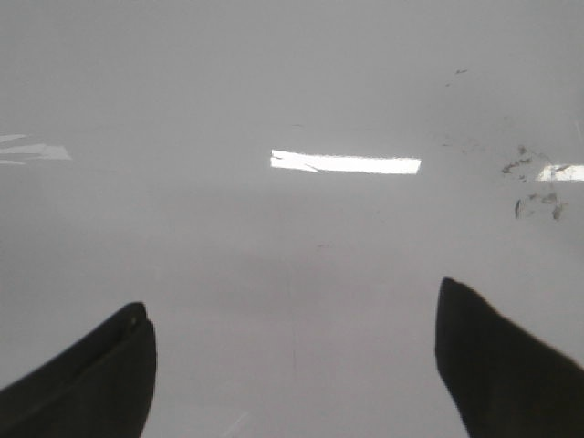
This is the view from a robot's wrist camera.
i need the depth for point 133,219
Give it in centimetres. About 37.8 centimetres
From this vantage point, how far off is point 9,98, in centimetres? About 38.5 centimetres
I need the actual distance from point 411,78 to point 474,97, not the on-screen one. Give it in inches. About 2.1 inches
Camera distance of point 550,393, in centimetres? About 7.1 centimetres
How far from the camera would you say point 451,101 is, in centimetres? About 37.6 centimetres
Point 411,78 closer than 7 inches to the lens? No
